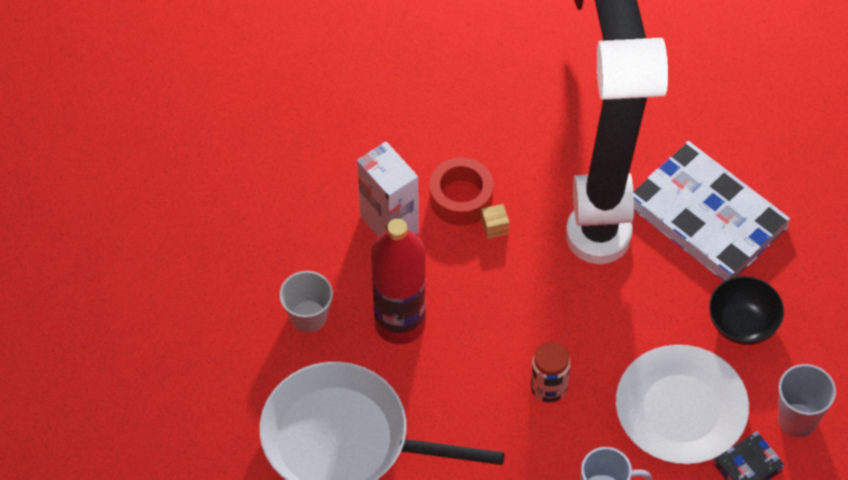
Q: How far from the camera would you say the book seen at (708, 212) is? Report lengths in m. Number only.
A: 3.79
Q: What's the z-distance of the pan seen at (343, 426) from the camera? Report lengths in m. Number only.
A: 3.61
Q: What's the camera depth reading for the box seen at (387, 190)? Report lengths in m. Number only.
A: 3.64
